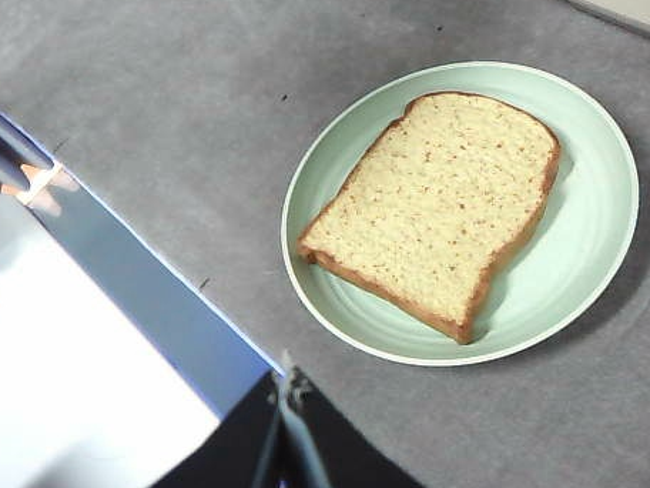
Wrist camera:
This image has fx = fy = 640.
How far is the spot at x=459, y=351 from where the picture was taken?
approximately 34.5 centimetres
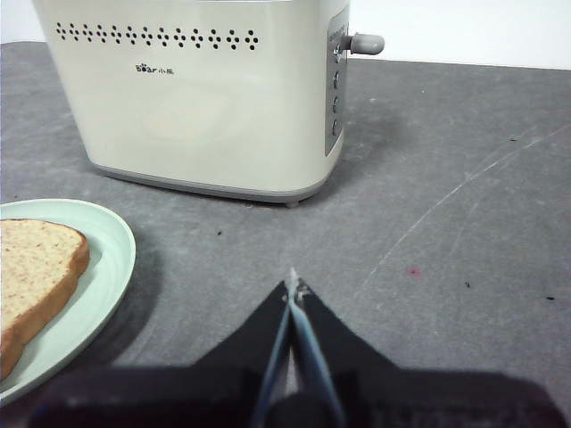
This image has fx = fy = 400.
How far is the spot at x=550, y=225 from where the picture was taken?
approximately 33.7 centimetres
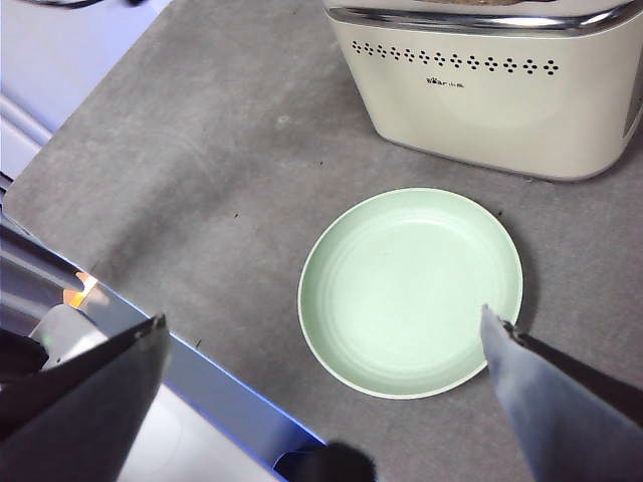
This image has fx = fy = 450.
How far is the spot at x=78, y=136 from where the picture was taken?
approximately 77.2 centimetres
